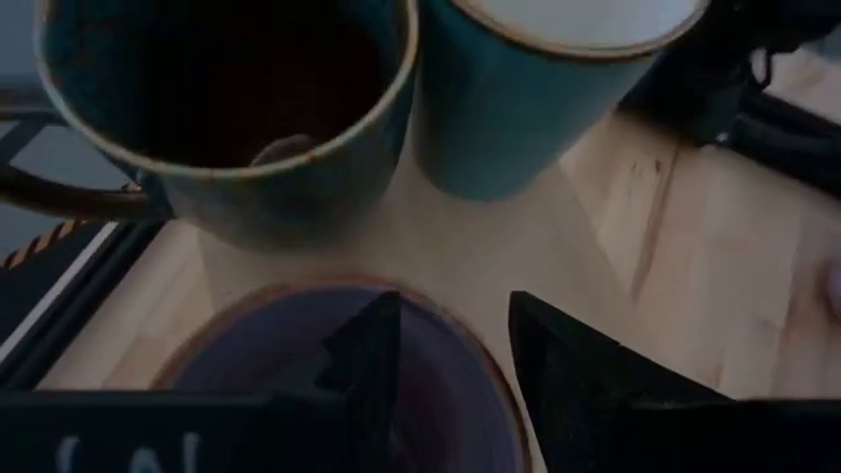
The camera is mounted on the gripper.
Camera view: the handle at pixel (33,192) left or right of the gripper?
left
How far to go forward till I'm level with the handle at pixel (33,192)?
4.5 centimeters
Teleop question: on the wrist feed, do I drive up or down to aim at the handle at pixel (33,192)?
up
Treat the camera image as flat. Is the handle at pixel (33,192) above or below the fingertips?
above
